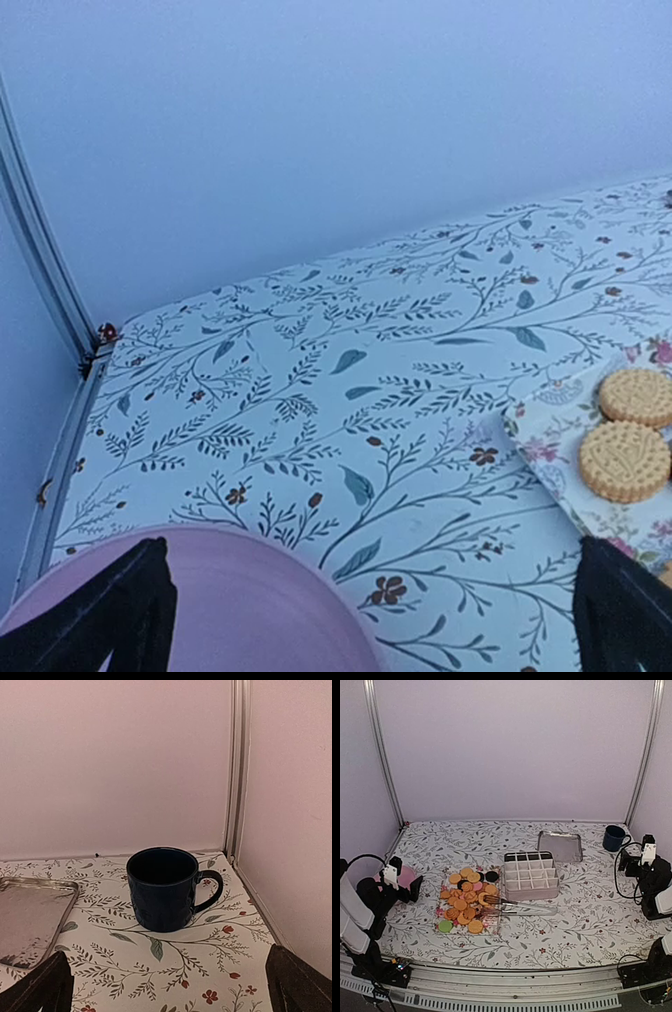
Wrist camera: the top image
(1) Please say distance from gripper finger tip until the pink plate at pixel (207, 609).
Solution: About 5.3in straight-line.
